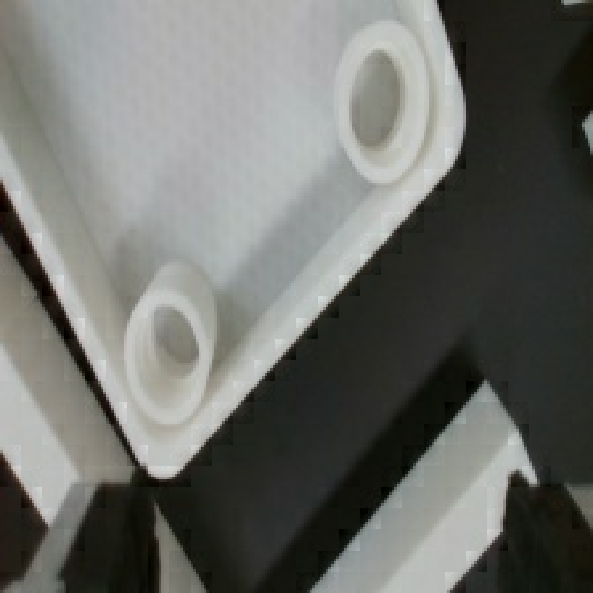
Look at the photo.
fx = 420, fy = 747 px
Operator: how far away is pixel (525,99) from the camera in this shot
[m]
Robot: 0.184
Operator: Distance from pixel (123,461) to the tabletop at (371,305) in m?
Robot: 0.123
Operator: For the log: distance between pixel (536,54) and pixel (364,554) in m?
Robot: 0.150
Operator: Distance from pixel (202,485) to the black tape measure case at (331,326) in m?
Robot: not in this picture
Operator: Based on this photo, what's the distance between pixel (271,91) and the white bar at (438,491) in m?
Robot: 0.126
